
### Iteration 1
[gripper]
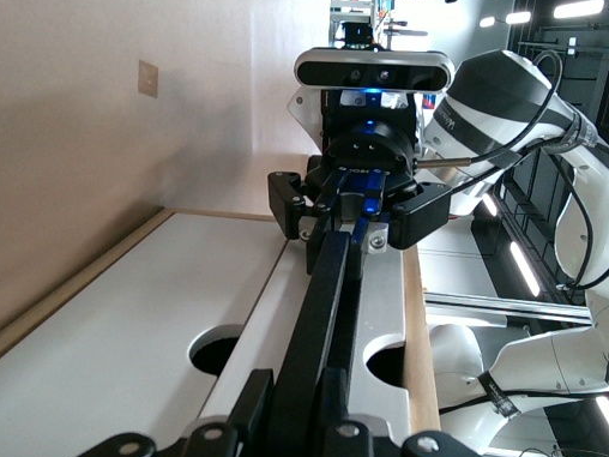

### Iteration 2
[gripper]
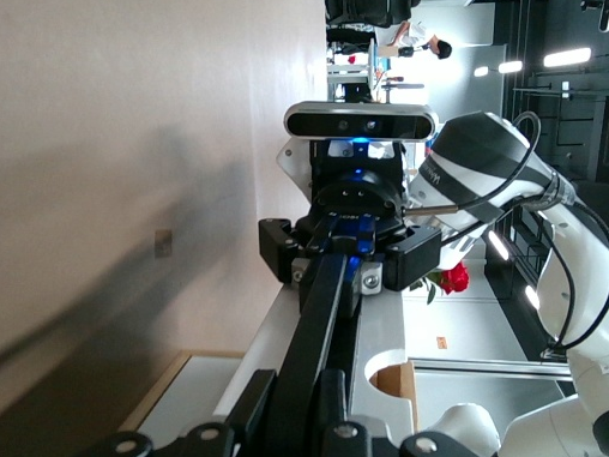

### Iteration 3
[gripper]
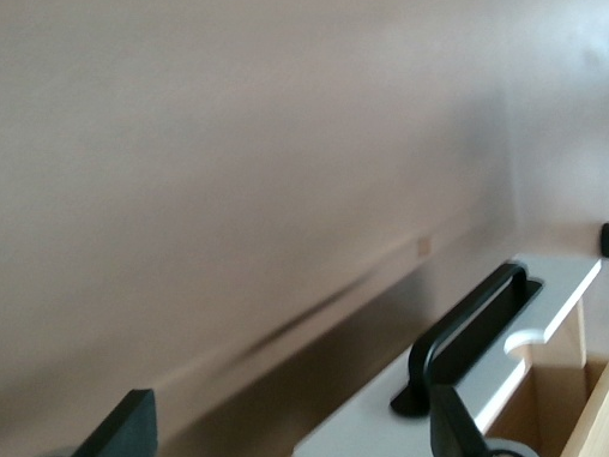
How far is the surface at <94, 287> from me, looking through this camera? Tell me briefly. I'd say 298 mm.
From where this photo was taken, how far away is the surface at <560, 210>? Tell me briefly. It's about 891 mm away.
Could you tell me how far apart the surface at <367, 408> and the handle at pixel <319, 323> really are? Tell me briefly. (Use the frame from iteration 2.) They're about 42 mm apart.
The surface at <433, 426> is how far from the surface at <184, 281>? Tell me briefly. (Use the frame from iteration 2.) Best guess: 723 mm.
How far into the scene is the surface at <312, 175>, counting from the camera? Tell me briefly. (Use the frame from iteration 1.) 325 mm, roughly.
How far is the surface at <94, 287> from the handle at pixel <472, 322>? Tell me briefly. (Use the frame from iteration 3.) ~266 mm
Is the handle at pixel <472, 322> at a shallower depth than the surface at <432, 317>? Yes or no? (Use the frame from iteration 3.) Yes.
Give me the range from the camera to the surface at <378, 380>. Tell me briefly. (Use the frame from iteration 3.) It's roughly 317 mm from the lens.
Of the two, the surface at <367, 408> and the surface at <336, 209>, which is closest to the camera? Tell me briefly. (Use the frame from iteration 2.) Looks like the surface at <367, 408>.
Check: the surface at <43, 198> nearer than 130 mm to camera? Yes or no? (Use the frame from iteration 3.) No.
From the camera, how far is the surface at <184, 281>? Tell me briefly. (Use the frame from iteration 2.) It's roughly 428 mm from the lens.
